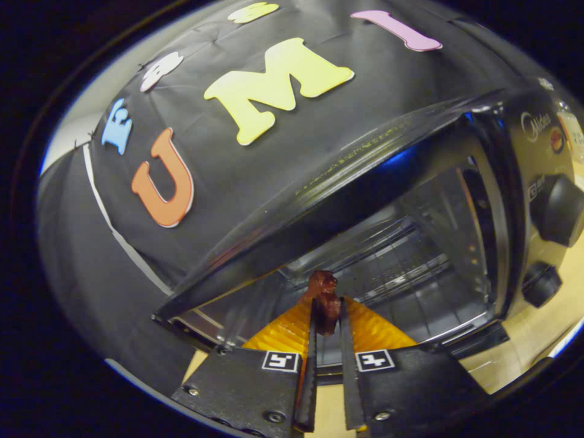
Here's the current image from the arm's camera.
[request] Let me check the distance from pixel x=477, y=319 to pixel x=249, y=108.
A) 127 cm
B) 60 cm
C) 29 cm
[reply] B
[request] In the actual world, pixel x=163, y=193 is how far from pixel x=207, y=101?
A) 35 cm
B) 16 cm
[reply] A
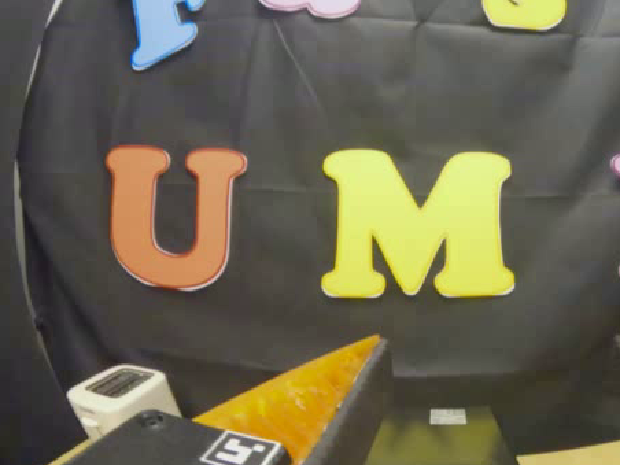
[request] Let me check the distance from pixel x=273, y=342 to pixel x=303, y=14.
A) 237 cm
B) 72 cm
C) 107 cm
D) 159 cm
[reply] B
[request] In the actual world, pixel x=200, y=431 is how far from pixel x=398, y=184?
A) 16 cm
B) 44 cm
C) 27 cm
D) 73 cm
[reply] D
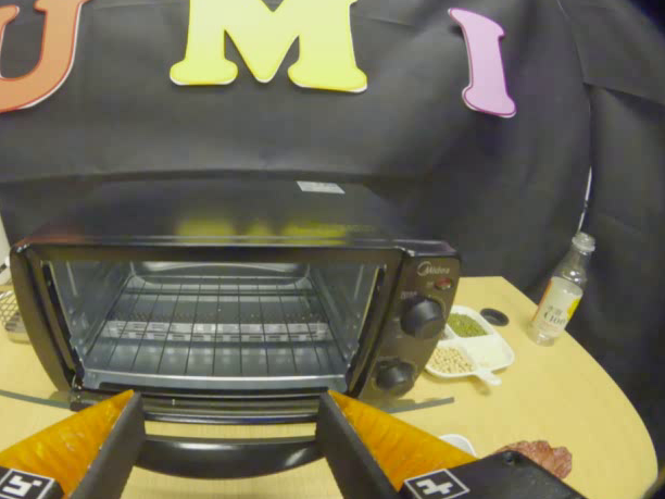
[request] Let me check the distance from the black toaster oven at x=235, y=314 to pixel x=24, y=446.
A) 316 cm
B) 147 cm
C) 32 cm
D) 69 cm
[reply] C
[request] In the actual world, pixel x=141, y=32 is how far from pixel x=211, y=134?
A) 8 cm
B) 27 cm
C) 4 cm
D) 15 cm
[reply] B
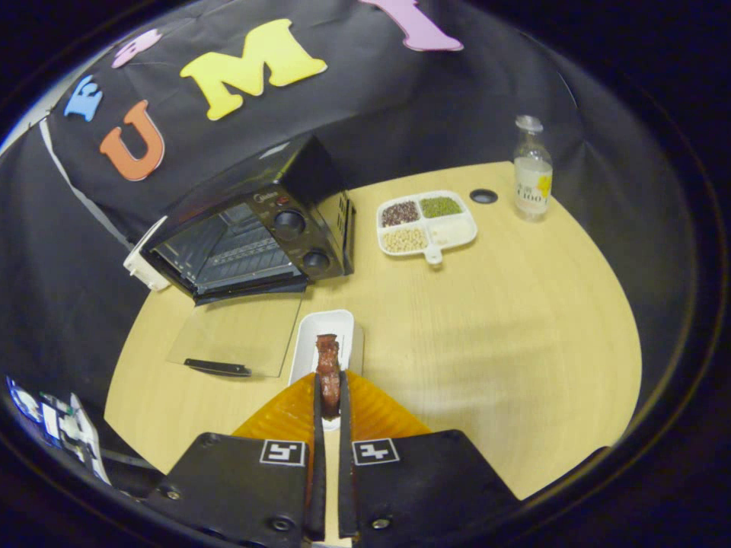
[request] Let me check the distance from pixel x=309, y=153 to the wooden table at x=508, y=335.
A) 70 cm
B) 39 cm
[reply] B
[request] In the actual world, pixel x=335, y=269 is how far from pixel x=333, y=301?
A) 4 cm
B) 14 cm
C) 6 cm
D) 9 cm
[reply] C
